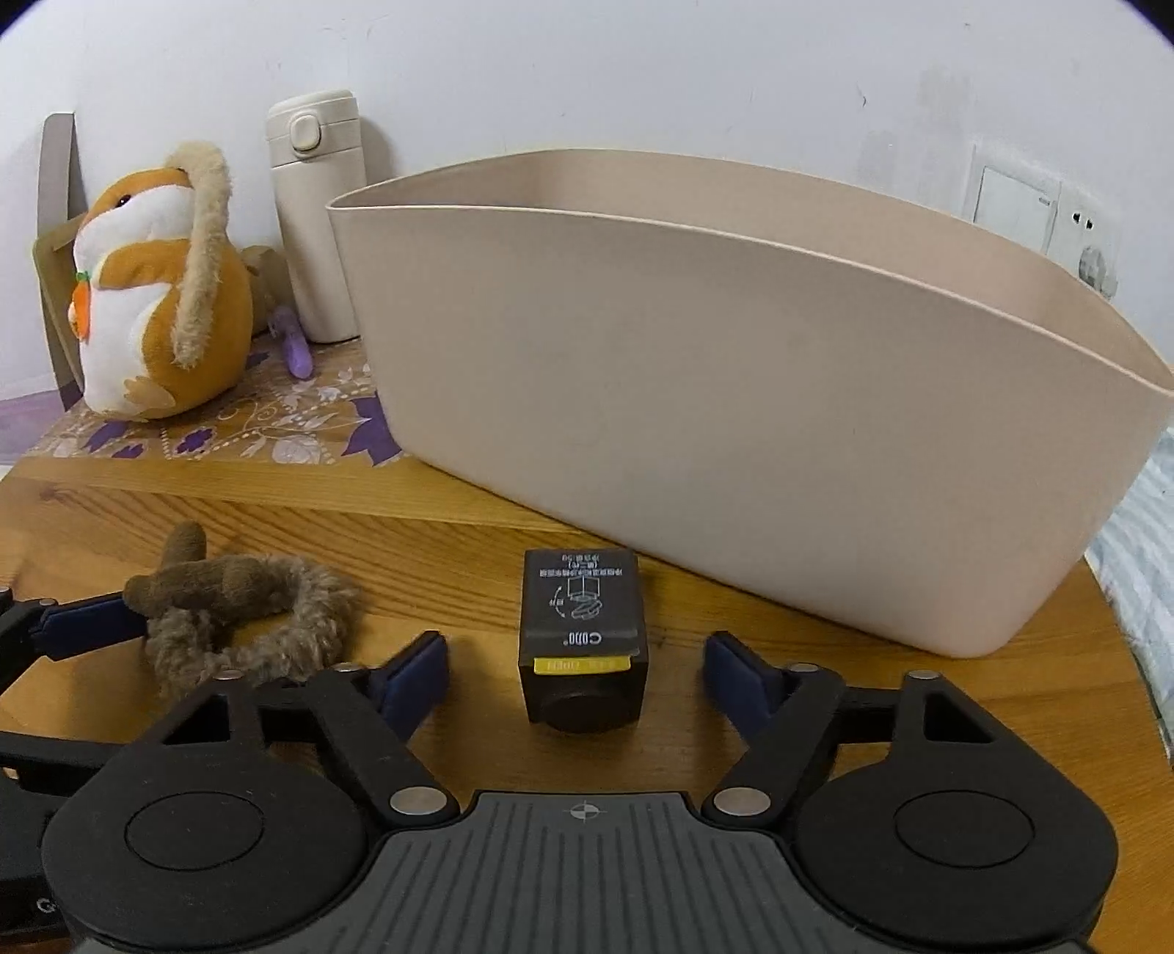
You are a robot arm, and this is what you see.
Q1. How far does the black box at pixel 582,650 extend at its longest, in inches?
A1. 2.0 in.

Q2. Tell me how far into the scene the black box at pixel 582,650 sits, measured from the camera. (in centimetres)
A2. 13.0 cm.

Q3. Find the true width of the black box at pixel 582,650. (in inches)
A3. 1.2 in.

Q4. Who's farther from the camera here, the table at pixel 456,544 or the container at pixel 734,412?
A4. The table.

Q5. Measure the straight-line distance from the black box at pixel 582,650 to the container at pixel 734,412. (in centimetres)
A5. 6.9 cm.

